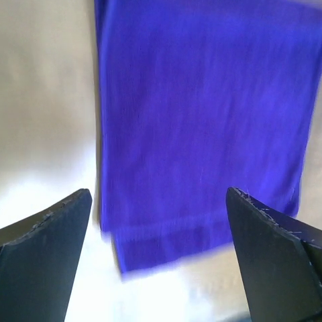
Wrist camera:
Q1. Which side would I find the cloth at column 213, row 120 on relative to my fingers, left or right? Return JSON.
A1. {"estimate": "right"}

Q2. How far must the end effector move forward until its tips are level with the cloth at column 213, row 120 in m? A rough figure will do. Return JSON.
A2. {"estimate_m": 0.12}

